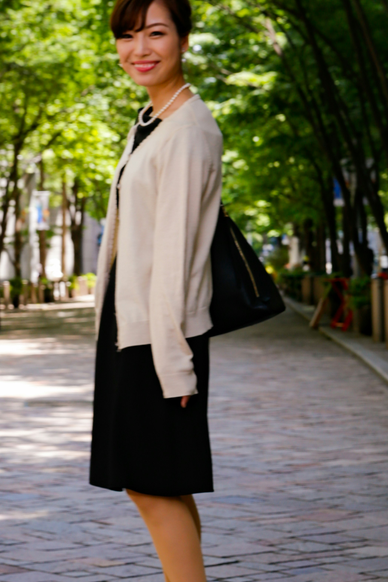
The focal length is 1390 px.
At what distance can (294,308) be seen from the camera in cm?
3717

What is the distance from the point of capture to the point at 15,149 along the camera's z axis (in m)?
38.5

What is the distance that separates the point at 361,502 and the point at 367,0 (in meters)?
17.2

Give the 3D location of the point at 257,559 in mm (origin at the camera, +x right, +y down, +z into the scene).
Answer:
(281, 1187, 6133)

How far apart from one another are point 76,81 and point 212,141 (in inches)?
1281

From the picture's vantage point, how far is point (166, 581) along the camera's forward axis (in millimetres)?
4224

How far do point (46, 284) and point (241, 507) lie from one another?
43.4m

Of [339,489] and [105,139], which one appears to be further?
[105,139]

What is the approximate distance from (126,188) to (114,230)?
14 cm

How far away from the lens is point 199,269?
12.8ft

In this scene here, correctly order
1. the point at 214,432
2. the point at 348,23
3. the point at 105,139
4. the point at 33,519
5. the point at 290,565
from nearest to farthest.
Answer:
the point at 290,565 < the point at 33,519 < the point at 214,432 < the point at 348,23 < the point at 105,139

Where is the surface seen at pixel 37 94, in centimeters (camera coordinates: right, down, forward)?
(-403, -503, 3603)

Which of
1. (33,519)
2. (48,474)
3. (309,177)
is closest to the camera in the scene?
(33,519)

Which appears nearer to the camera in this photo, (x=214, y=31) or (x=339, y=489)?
(x=339, y=489)

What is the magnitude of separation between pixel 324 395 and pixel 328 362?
14.2 feet

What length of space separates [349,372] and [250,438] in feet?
19.9

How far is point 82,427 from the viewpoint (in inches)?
443

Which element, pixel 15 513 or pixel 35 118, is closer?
pixel 15 513

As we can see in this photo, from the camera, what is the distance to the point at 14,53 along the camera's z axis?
33.8 m

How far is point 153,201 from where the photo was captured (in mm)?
3943

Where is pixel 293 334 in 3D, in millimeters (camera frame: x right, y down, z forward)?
(1770, 775, 24938)

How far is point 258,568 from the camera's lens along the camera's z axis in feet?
19.4

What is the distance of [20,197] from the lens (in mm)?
48766
